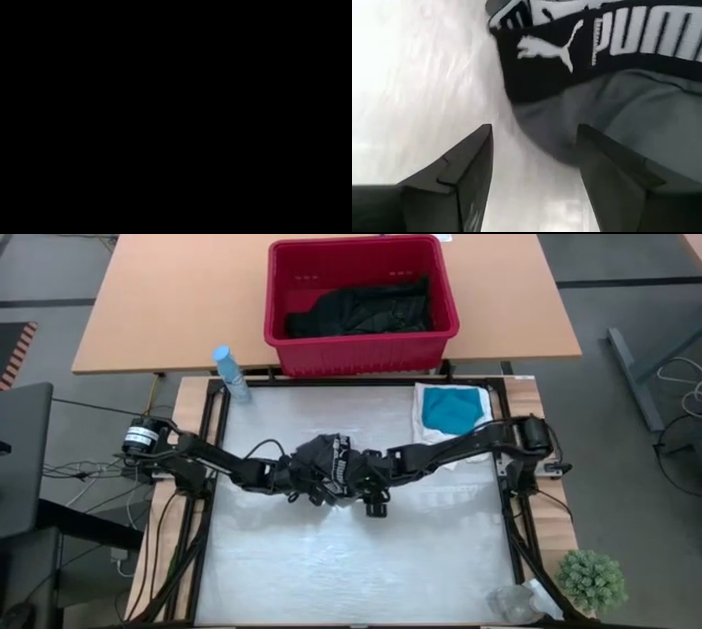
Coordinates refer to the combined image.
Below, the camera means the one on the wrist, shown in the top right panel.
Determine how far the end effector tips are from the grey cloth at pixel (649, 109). 7.9 cm, roughly.
